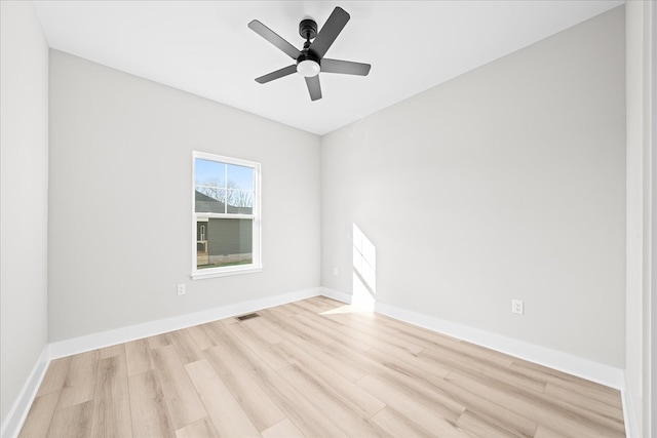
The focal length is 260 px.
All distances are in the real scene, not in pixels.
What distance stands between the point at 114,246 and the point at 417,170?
11.0ft

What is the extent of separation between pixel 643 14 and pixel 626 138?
1092mm

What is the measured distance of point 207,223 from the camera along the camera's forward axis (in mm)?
3334

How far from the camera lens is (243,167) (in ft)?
12.1

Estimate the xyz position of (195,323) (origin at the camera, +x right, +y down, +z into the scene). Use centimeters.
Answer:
(-156, 123, 306)

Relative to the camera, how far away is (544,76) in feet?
7.20

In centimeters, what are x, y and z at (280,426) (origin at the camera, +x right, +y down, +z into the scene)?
(-28, 121, 152)

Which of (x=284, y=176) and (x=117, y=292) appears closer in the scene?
(x=117, y=292)

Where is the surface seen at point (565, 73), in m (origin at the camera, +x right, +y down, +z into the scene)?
(1.91, -1.17, 2.09)

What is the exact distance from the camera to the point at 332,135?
14.1 feet

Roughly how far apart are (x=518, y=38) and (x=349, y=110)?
1899 millimetres

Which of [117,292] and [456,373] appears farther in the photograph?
[117,292]

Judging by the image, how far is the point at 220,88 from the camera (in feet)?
9.87

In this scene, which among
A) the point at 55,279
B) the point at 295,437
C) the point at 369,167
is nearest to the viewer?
the point at 295,437

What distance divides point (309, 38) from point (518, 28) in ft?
5.54

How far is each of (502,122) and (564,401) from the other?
2.24m

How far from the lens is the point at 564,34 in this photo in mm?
2100

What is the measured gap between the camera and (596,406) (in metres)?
1.67

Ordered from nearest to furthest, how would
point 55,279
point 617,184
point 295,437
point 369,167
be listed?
point 295,437
point 617,184
point 55,279
point 369,167

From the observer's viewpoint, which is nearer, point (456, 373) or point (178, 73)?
point (456, 373)

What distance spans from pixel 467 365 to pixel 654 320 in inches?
59.3

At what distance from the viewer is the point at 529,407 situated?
1.67 metres

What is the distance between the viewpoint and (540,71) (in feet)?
7.27
